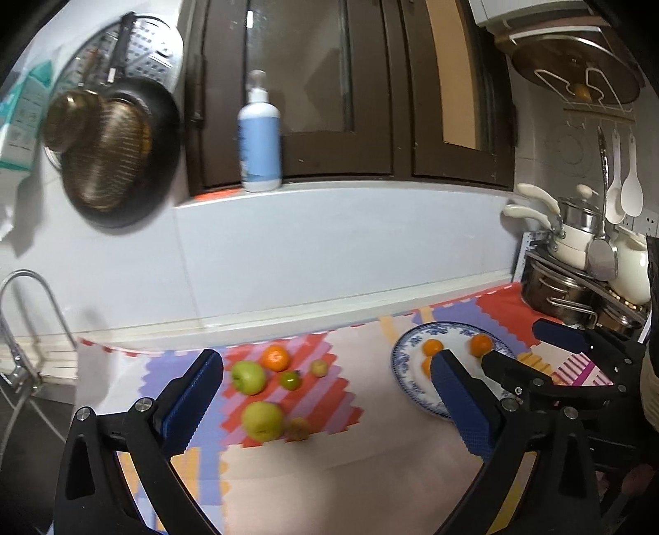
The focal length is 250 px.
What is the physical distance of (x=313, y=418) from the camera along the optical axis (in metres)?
0.283

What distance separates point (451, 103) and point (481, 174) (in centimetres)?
18.2

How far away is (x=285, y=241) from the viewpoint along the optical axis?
36.9 cm

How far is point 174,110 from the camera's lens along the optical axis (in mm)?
231

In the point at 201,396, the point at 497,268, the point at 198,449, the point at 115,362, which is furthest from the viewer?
the point at 497,268

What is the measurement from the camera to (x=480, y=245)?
0.476 metres

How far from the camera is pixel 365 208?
1.240ft

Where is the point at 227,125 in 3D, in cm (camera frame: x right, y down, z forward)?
(-15.9, -24.7, 33.0)

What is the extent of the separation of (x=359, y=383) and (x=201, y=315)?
0.272m

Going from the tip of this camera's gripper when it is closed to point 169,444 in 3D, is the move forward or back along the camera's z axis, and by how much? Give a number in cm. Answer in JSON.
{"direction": "back", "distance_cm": 7.5}

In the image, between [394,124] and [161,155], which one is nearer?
[161,155]

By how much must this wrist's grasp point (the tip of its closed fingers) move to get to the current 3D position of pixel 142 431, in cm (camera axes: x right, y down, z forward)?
(-5.4, 1.0, -8.1)

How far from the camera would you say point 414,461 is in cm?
21.5

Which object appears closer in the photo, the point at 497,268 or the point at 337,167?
the point at 337,167

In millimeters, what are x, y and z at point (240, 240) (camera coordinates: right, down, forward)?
(-125, -56, 350)

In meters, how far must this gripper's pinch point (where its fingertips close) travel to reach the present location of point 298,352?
0.282

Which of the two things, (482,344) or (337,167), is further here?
(337,167)

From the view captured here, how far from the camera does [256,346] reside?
402 mm

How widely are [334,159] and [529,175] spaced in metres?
0.522

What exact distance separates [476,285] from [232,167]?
546mm

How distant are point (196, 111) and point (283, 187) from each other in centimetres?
19.8

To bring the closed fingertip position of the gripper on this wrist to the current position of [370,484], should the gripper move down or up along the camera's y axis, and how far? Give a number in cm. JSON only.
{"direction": "down", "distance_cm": 17.7}

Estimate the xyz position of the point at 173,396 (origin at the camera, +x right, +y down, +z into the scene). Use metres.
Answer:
(-0.054, 0.041, 0.070)

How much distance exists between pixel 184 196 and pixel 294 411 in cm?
35.5

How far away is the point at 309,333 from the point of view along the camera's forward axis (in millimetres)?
424

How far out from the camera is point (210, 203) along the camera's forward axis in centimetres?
31.5

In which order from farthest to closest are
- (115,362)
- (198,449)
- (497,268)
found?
1. (497,268)
2. (115,362)
3. (198,449)
